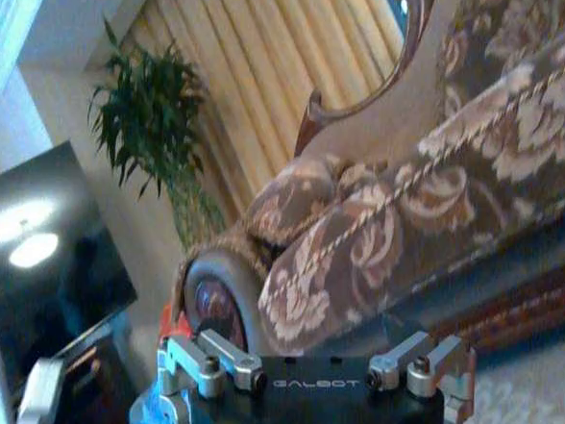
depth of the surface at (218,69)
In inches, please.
104.9in
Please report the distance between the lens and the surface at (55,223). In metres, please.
2.053m
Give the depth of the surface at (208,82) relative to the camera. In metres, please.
2.713m
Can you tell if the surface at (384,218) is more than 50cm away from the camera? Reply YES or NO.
YES
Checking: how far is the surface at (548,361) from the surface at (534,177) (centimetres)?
35.4cm
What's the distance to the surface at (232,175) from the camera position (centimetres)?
282.6cm
